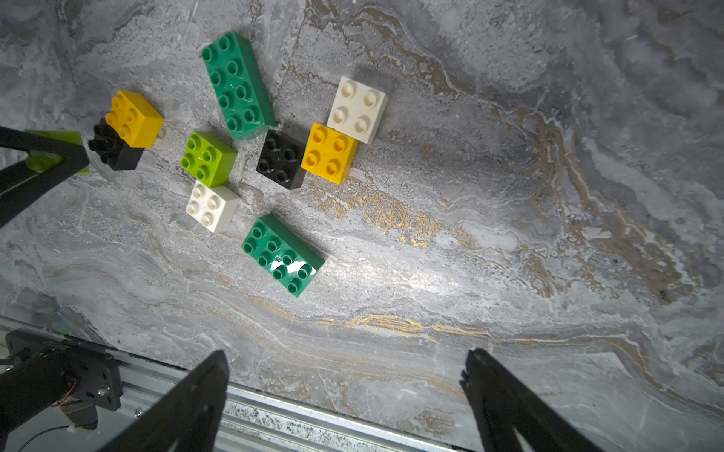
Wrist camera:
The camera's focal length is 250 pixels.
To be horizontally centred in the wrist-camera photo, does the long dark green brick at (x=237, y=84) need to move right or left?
right

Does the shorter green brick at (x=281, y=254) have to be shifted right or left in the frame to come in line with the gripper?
right

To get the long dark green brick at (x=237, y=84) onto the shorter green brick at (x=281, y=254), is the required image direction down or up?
down

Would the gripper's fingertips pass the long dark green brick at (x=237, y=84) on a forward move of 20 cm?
yes

